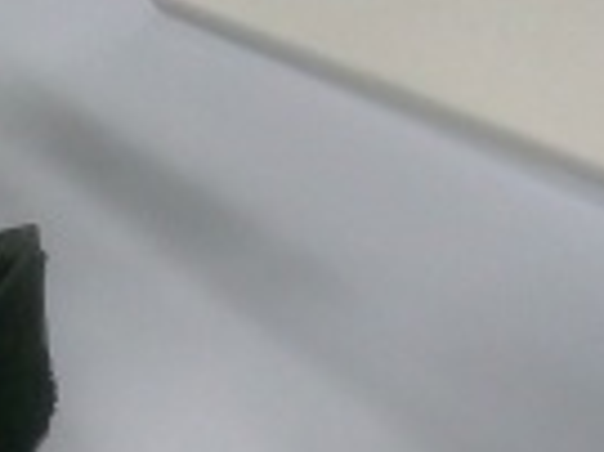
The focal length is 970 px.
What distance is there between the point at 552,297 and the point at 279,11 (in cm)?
16.3

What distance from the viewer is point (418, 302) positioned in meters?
0.266

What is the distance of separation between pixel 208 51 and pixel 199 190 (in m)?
0.078

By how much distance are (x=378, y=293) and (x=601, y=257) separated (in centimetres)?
6.1

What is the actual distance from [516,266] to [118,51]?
21.0 centimetres

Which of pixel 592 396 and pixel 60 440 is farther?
pixel 60 440

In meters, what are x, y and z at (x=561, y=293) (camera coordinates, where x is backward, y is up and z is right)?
(-0.253, -0.018, 0.068)

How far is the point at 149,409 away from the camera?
26.9 cm

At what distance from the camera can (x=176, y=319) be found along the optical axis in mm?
290

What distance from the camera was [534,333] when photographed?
24.7cm

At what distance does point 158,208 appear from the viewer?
327mm

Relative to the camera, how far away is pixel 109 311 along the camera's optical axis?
0.988 ft

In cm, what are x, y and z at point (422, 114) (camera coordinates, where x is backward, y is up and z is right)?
(-31.0, 3.5, 3.8)

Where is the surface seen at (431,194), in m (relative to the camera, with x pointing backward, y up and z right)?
(-0.292, 0.009, 0.039)

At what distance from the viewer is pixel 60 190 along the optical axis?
35.2cm

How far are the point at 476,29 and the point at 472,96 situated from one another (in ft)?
0.107

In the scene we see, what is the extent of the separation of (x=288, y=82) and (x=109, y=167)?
0.071 m

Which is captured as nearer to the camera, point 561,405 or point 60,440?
point 561,405

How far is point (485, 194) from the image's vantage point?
28.5 centimetres

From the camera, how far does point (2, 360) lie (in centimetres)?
8.2
